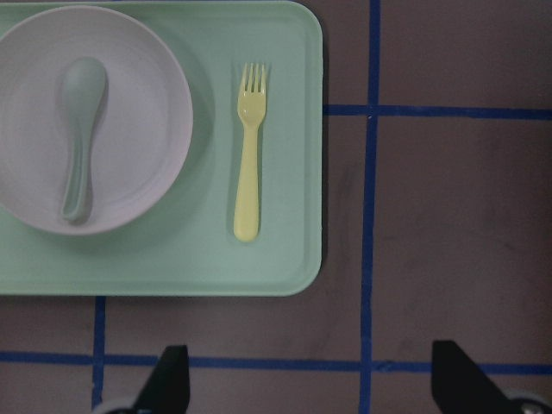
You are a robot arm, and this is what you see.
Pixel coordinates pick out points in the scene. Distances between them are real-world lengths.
Euclidean the spot at [209, 201]–the spot at [288, 182]: 2.9 inches.
the spot at [162, 183] depth from viewpoint: 14.2 inches.
camera depth of the spot at [209, 201]: 14.3 inches.
